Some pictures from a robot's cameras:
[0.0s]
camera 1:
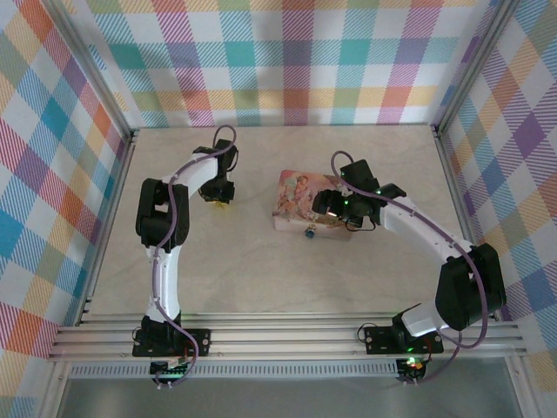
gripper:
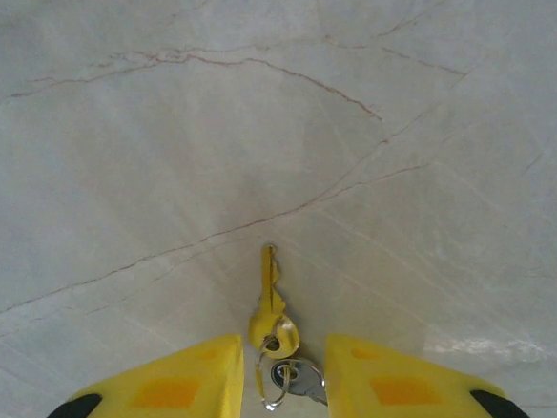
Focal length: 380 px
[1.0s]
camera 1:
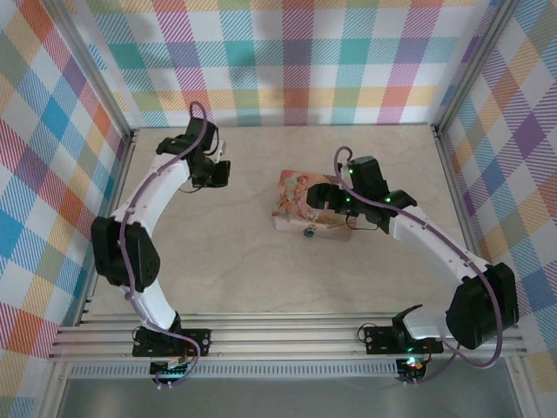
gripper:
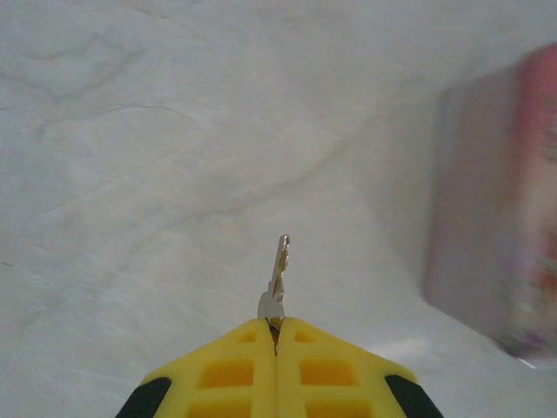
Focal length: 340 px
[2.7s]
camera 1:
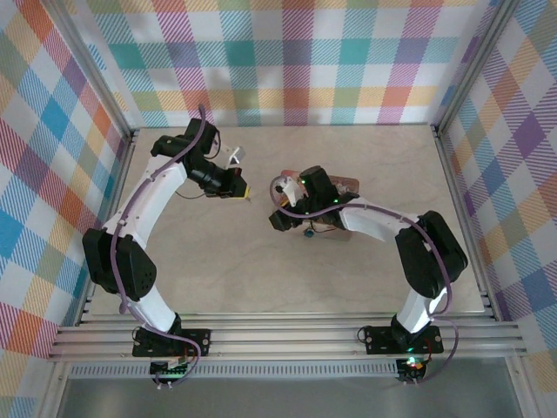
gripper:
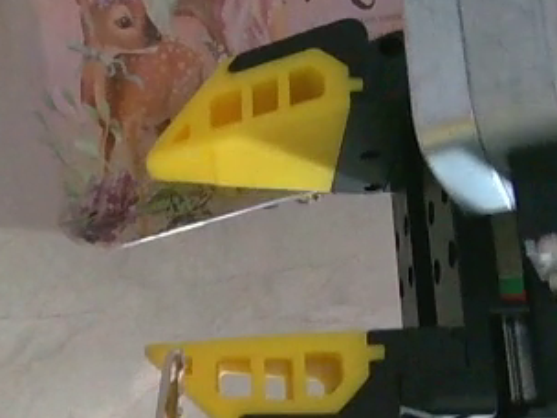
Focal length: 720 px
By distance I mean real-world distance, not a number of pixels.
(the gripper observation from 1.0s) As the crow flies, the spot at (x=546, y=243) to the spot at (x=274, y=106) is 18.6 cm.
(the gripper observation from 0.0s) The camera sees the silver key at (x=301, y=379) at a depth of 9.8 cm.
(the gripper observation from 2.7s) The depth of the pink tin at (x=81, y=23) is 21.1 cm.
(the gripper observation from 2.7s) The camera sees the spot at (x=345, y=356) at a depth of 16.5 cm.
